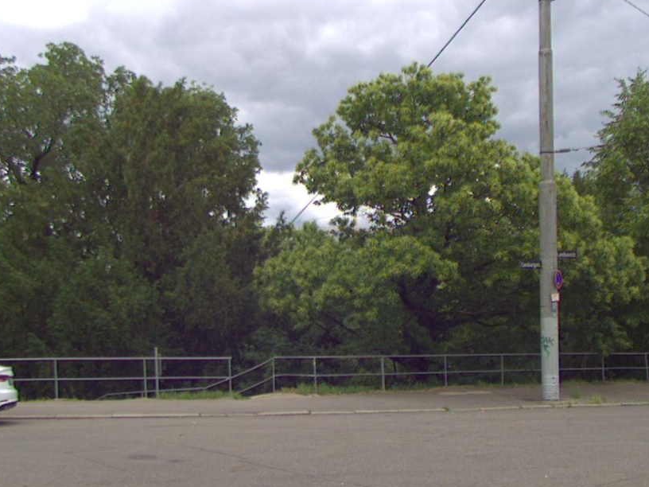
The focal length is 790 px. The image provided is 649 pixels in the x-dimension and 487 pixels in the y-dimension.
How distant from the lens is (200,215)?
24.0 metres

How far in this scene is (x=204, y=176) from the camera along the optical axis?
2415cm

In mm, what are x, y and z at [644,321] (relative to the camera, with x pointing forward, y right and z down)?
(26556, 10457, 2498)

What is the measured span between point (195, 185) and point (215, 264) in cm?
297

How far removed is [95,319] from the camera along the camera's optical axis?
20.5 m

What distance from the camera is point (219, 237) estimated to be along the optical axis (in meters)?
23.3

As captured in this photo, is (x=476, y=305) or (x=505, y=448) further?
(x=476, y=305)

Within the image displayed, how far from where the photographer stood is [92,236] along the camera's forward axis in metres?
22.8

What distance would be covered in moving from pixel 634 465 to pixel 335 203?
57.3ft

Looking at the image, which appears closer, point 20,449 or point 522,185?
point 20,449

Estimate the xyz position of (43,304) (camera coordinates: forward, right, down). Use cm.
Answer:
(2359, -862, 178)

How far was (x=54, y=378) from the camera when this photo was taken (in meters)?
22.5

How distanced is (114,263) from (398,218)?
904 cm

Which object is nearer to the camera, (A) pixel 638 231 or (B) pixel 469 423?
(B) pixel 469 423

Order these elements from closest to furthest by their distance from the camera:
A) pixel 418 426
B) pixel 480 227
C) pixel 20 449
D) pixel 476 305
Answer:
1. pixel 20 449
2. pixel 418 426
3. pixel 480 227
4. pixel 476 305

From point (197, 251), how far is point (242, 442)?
11.6 meters

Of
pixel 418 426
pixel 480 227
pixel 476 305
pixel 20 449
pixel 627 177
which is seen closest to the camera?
pixel 20 449

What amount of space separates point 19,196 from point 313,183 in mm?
8915

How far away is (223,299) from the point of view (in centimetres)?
2270

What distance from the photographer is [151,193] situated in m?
24.2

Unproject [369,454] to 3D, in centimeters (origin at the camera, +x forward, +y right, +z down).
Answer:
(970, 56, 253)

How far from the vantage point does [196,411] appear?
16.3m

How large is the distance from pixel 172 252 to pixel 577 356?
17396mm
